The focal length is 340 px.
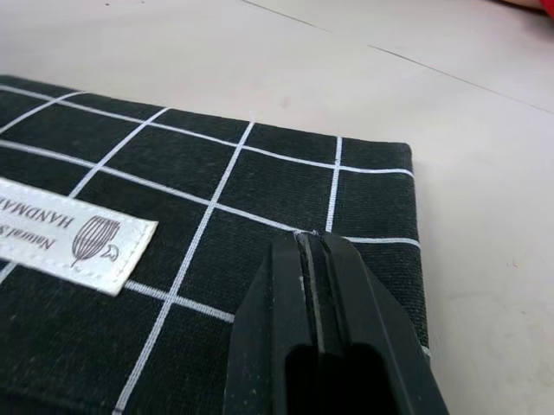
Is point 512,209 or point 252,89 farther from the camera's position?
point 252,89

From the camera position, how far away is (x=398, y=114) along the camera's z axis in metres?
0.194

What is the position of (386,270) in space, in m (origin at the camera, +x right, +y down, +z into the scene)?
(0.035, 0.019, 0.102)

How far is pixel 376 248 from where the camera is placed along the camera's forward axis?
10.9 cm

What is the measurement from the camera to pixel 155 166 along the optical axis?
12.7cm

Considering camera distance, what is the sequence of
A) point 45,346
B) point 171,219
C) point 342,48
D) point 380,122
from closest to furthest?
1. point 45,346
2. point 171,219
3. point 380,122
4. point 342,48

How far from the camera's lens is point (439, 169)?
0.527 ft

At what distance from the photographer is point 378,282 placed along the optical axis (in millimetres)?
71

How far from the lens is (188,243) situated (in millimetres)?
105

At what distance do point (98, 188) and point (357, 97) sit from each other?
15.5 centimetres

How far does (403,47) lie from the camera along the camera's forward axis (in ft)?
0.870

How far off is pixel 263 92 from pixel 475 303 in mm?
154

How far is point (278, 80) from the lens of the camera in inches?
8.45

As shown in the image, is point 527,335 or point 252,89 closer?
point 527,335

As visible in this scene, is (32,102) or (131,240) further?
(32,102)

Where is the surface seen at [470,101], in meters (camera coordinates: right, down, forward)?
(0.124, -0.066, 0.210)

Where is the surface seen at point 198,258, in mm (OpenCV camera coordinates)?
(-22, 15, 102)

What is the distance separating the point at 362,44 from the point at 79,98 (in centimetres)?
20.8

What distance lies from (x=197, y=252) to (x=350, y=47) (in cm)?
22.4

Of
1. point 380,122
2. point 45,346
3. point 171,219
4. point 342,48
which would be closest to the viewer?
point 45,346

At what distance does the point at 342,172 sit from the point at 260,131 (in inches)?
1.59

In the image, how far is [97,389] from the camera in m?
0.076
